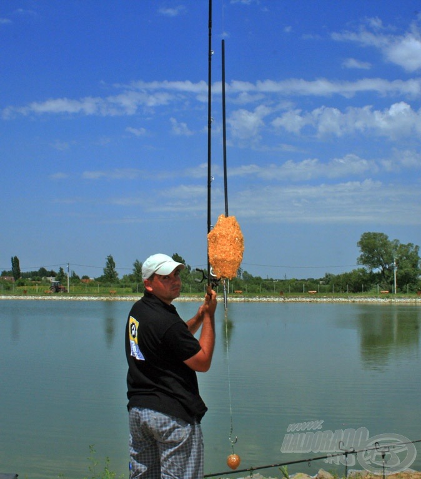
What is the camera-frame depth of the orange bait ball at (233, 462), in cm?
369.7
